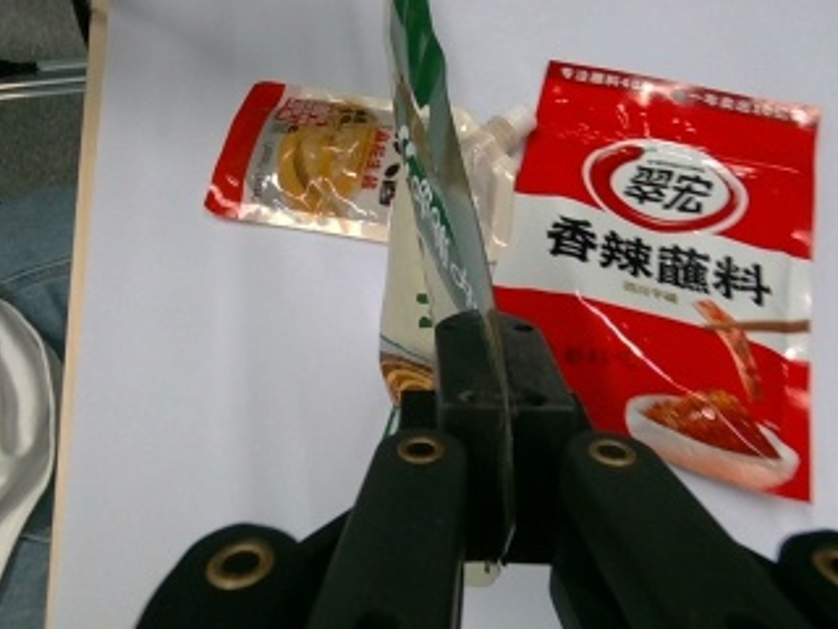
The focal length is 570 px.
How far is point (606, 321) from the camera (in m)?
0.268
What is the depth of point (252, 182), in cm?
30.3
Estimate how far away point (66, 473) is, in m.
0.255
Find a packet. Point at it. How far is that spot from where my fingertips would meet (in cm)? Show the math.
Where the fingertips would meet: pixel (471, 347), depth ≈ 11.2 cm
Packet: pixel (655, 266), depth ≈ 28.8 cm
Forward = object depth − fingertip depth = 28.8 − 11.2 = 17.6 cm
Right of the fingertips ≈ 10.7 cm
Down from the fingertips ≈ -3.1 cm
Distance = √(forward² + right² + down²) = √(17.6² + 10.7² + (-3.1)²) = 20.8 cm
